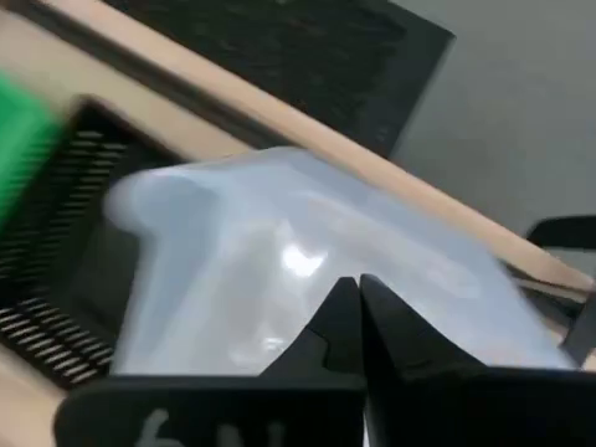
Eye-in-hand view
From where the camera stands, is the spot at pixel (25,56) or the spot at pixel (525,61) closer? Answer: The spot at pixel (25,56)
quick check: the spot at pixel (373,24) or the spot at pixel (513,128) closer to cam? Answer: The spot at pixel (373,24)
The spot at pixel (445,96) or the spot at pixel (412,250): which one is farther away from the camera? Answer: The spot at pixel (445,96)
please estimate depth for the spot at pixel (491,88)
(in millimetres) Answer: 1136 mm
